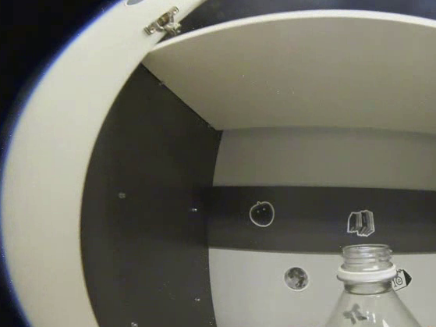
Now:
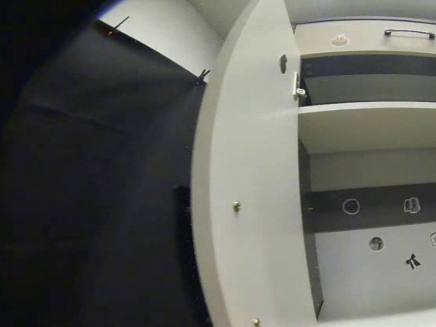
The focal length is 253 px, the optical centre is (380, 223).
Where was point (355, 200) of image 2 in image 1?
[269, 204]
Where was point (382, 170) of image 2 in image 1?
[320, 161]
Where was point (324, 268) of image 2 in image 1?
[219, 303]
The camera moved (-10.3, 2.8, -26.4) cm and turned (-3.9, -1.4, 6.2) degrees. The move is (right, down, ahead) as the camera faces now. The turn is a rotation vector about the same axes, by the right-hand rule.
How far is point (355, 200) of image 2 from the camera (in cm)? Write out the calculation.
In image 1: (269, 204)
Lens distortion: too large to triangulate
Depth by eye ≈ 63.0 cm
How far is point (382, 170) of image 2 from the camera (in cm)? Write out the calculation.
In image 1: (320, 161)
Lens distortion: too large to triangulate
Depth by eye ≈ 63.8 cm
